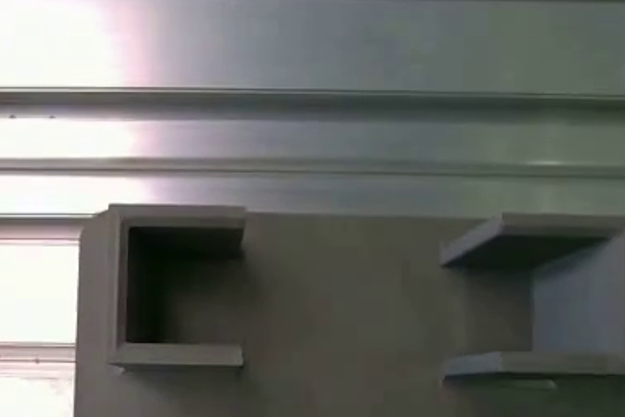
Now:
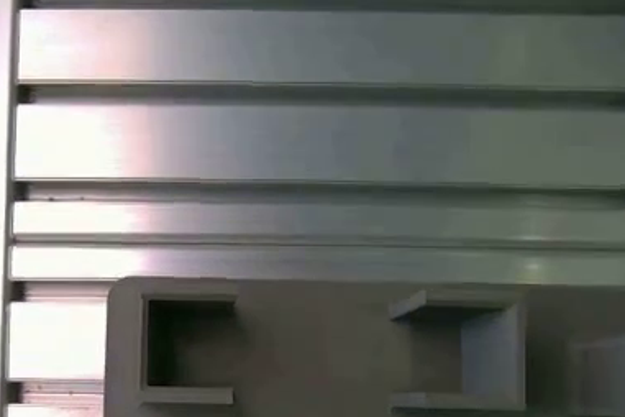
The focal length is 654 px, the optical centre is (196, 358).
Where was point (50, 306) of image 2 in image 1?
[9, 250]
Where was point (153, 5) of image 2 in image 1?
out of view
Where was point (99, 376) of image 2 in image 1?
[71, 339]
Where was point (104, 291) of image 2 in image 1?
[77, 231]
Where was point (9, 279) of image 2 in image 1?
out of view
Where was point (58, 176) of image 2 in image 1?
[18, 85]
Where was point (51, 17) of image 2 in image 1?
out of view
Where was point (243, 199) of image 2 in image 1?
[253, 114]
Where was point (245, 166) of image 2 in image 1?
[255, 72]
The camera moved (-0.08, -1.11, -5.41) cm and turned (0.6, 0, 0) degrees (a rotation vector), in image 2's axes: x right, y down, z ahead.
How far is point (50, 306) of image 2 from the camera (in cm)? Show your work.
In image 1: (9, 250)
Lens distortion: small
Without the rotation = (9, 250) rotated by (-0.6, 0, 0) degrees = (9, 257)
Shift in y = 257 - 306 = -49 px
Pixels from centre = 257 - 358 = -101 px
Depth = (focal length * move down - pixels from centre * move ahead) / shift = (654 * (-1.11) - (-101) * (-5.41)) / (-49) = (-725.94 - 546.41) / (-49) = -1272.35 / (-49) = 26.0 cm
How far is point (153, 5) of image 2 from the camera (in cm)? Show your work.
In image 1: out of view, so can't triangulate
Estimated depth: about 26.4 cm
